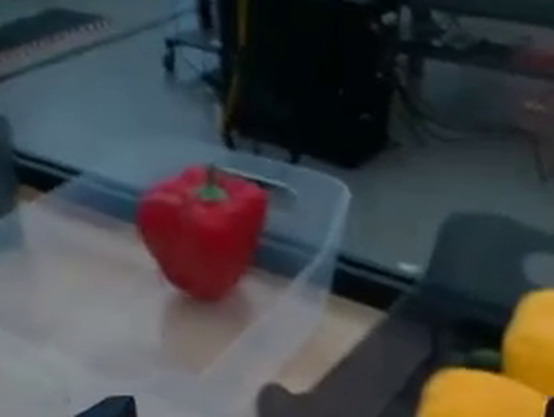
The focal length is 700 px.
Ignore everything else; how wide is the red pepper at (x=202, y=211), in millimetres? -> Something like 70 mm.
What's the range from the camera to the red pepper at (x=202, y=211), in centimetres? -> About 38.5 cm from the camera.
